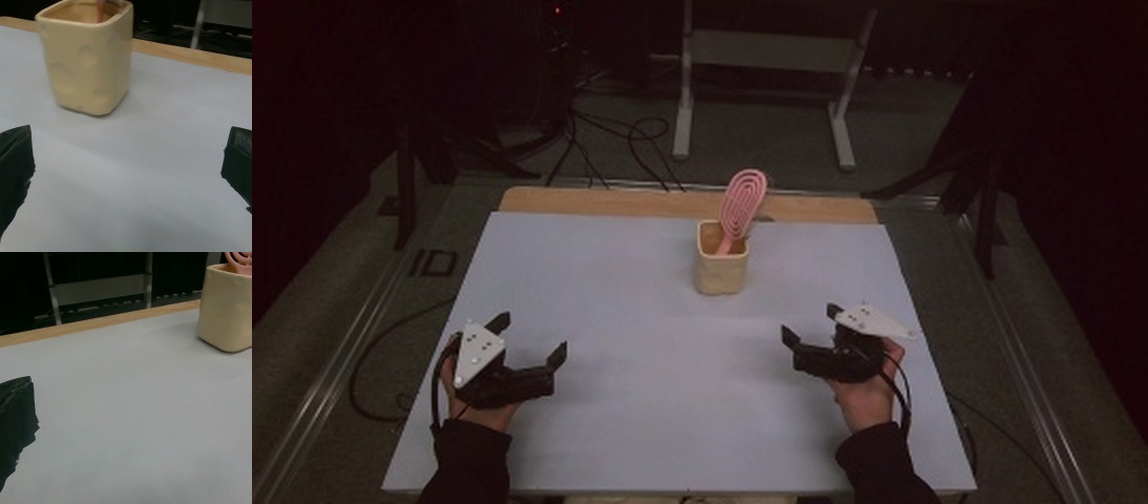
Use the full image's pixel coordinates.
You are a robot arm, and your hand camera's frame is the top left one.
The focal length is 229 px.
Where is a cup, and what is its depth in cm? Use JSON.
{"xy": [86, 56], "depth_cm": 21.7}
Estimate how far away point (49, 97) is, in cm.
30.9
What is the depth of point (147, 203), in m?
0.194
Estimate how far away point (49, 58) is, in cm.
23.8
